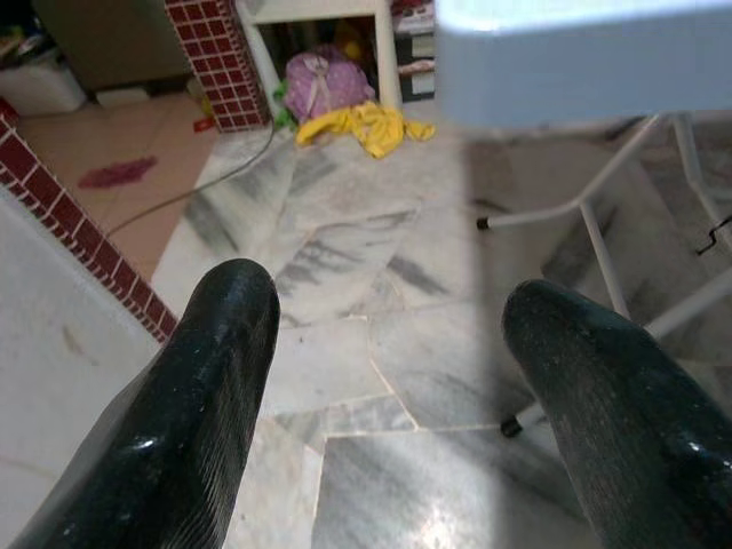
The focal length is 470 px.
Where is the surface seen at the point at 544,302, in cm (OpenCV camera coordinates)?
(3.5, 0.5, 9.2)

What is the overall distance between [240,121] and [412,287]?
88.4cm

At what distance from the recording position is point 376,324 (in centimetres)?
97.1

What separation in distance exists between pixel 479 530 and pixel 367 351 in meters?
0.369

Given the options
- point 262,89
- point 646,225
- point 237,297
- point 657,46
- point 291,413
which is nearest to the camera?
point 237,297

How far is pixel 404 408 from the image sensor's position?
85.1cm

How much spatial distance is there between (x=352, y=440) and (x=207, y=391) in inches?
32.17

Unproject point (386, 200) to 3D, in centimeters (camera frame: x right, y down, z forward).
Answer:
(4.1, -19.8, 120.0)

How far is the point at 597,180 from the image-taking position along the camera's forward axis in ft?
3.043

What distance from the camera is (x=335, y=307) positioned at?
1.017 m

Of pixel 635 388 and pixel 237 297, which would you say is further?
pixel 237 297

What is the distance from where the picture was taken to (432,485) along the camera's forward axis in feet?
2.512

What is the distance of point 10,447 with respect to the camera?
1.942ft

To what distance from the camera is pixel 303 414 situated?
0.877 m

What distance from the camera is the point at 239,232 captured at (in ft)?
3.993

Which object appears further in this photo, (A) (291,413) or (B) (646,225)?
(B) (646,225)

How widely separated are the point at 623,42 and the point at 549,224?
953 mm

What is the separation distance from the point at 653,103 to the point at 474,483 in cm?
70.8

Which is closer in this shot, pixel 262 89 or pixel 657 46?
pixel 657 46

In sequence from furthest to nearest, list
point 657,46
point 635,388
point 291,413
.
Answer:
point 291,413 > point 657,46 > point 635,388

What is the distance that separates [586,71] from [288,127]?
55.74 inches

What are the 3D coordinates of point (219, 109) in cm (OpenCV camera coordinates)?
(-48.3, -53.8, 147.5)

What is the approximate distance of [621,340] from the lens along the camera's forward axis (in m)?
0.073
